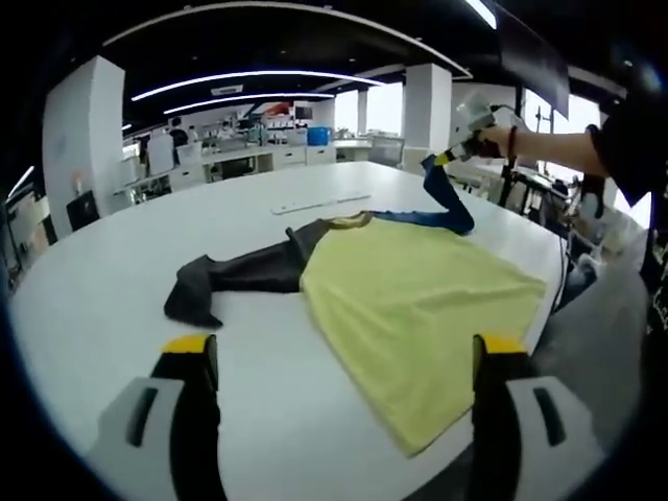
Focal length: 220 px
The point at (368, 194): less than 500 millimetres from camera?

no

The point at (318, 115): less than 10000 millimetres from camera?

yes

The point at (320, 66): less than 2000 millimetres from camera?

no

